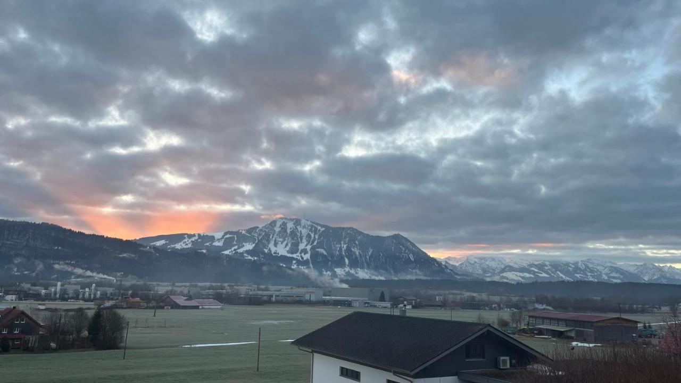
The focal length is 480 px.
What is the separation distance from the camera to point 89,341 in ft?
216

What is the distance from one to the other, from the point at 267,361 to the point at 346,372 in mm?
23769

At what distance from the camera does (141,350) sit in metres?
60.7

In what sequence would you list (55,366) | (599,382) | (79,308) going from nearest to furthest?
(599,382), (55,366), (79,308)

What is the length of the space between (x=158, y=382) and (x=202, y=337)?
4129cm

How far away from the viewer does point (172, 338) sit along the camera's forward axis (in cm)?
7581

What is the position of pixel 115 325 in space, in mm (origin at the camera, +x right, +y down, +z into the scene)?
(-31753, 18977, 67812)

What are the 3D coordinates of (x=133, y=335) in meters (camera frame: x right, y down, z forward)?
(-33.56, 23.37, 77.94)

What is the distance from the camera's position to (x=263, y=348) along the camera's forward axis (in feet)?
212

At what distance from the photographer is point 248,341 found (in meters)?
74.1

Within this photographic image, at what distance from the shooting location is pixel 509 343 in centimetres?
2758

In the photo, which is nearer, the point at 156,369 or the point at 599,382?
the point at 599,382

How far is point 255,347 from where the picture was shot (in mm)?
65125

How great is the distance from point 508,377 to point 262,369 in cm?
2804

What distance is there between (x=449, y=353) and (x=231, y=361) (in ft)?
109

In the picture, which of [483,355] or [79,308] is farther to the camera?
[79,308]

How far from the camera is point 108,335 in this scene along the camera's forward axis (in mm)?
66125

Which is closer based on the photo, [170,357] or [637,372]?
[637,372]

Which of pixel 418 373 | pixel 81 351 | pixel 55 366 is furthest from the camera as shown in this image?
pixel 81 351

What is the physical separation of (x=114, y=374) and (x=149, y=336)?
118ft

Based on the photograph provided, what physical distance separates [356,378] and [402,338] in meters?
3.93

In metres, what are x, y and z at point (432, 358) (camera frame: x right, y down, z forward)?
(4.74, 8.59, 24.64)

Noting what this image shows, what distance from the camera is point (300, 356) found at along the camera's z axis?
58.4m
